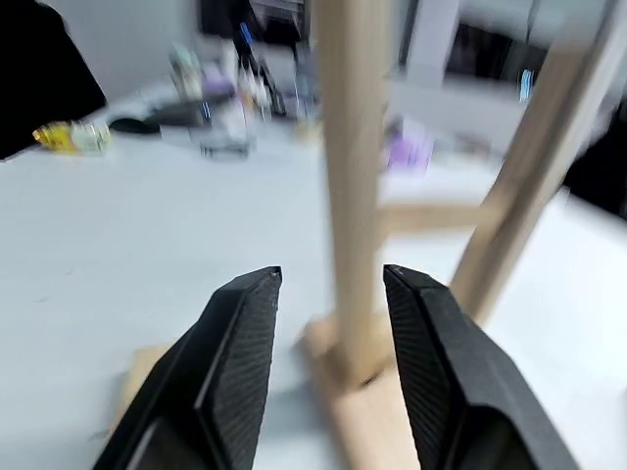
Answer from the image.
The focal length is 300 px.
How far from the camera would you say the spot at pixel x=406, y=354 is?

The camera is 74 millimeters from the spot at pixel x=406, y=354.

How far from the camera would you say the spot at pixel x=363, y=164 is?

The camera is 100 millimeters from the spot at pixel x=363, y=164.

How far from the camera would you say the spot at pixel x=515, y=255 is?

The camera is 162 millimeters from the spot at pixel x=515, y=255.

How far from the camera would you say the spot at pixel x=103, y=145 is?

The camera is 521 millimeters from the spot at pixel x=103, y=145.

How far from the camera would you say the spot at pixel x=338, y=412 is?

The camera is 182 millimeters from the spot at pixel x=338, y=412.

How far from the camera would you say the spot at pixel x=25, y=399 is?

The camera is 171 millimeters from the spot at pixel x=25, y=399.

